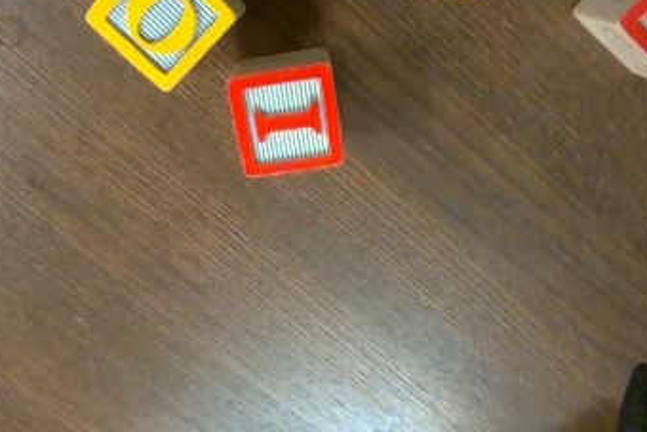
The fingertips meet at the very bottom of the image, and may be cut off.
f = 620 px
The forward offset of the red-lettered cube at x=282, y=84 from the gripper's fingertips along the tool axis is 9.7 centimeters.
